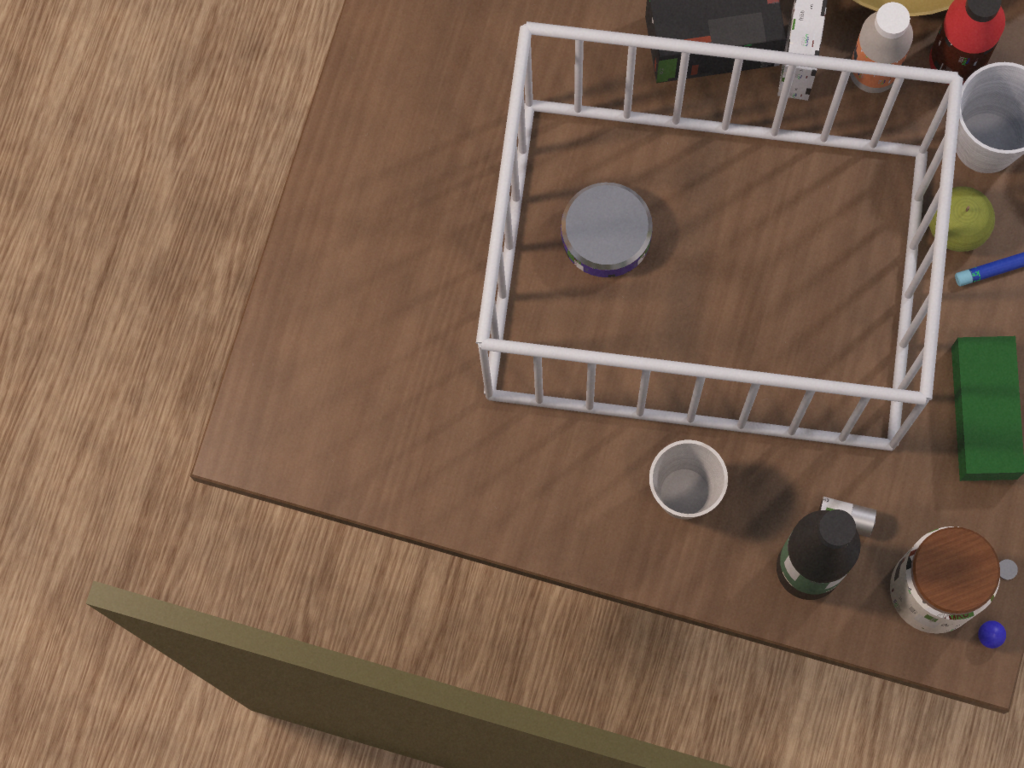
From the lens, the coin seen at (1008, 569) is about 2.2 m away.
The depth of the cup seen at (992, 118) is 2.3 m.
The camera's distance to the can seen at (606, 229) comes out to 2.2 m.
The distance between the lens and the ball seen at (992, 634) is 2.1 m.
